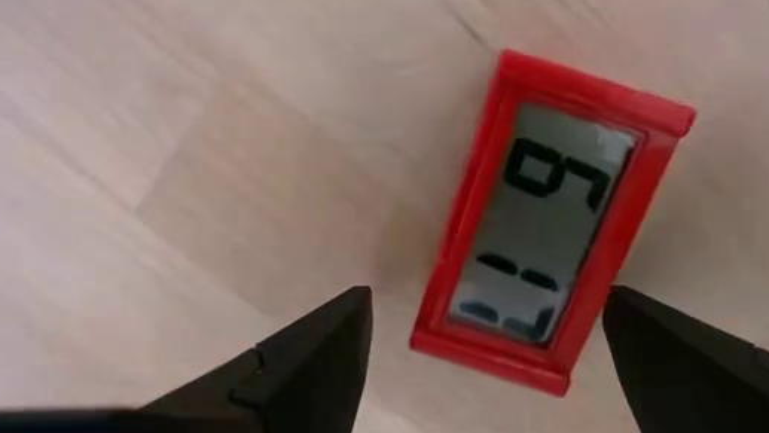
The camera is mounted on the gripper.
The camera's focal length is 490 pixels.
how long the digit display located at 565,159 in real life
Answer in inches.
1.8
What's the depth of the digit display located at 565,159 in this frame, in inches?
3.4
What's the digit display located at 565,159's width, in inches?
0.8
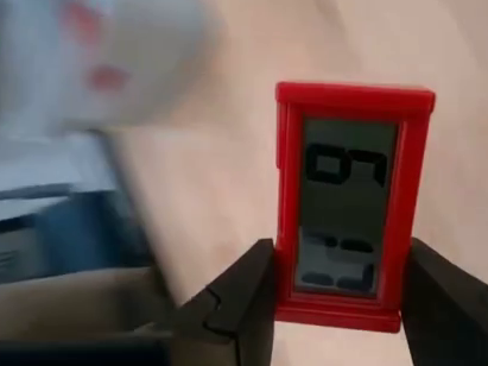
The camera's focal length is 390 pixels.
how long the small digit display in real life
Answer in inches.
1.6
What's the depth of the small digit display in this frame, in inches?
3.2
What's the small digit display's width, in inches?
0.7
